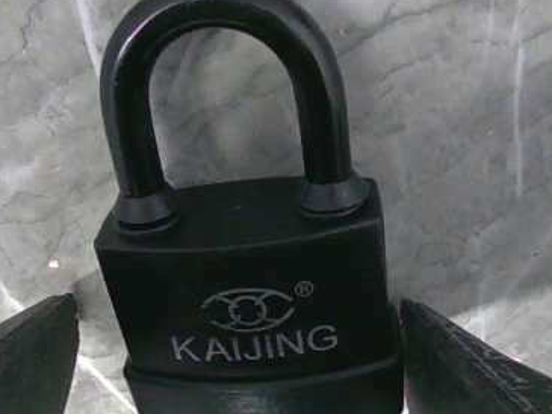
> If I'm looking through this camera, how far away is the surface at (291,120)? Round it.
0.13 meters.
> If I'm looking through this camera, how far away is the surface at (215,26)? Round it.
0.11 meters.
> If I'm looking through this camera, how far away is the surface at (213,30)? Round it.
0.12 meters.
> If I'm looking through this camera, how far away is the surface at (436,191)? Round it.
0.13 meters.
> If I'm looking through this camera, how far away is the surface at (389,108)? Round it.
0.12 meters.
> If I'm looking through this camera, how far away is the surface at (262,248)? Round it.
0.11 meters.
